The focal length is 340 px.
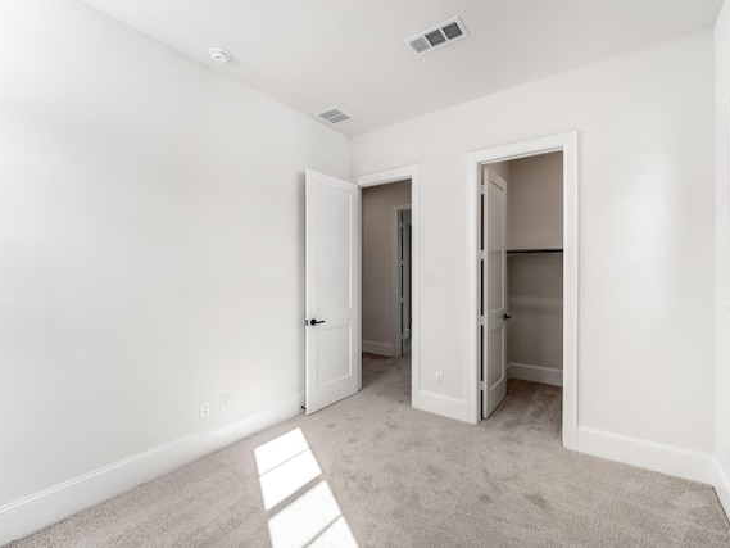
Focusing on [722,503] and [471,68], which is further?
[471,68]

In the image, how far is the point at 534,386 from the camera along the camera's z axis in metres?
3.79

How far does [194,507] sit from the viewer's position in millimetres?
1966

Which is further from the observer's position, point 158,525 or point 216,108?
point 216,108

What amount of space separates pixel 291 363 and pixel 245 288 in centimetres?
86

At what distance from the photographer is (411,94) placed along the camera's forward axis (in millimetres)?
2886

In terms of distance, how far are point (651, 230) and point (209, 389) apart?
10.8ft

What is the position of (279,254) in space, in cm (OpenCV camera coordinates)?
(-76, -17, 309)

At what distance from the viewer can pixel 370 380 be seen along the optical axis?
4.15 metres

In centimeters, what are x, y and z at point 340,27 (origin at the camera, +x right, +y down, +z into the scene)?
(-14, -153, 212)

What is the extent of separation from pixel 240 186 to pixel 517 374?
12.2 ft

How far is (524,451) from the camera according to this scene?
7.97ft

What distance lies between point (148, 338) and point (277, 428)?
1.29 meters

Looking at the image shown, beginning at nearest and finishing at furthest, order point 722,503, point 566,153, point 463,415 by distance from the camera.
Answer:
point 722,503, point 566,153, point 463,415

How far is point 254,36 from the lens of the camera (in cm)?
223

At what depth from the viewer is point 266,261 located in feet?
9.78

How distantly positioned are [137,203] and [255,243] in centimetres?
87

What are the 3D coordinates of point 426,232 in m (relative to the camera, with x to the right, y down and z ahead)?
(0.60, -0.39, 3.23)

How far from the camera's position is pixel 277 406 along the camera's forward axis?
3043mm

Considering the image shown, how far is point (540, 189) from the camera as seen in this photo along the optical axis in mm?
3962

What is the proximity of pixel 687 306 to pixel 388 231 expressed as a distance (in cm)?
378

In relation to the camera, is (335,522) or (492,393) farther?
(492,393)

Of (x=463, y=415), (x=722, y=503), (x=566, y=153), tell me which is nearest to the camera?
(x=722, y=503)
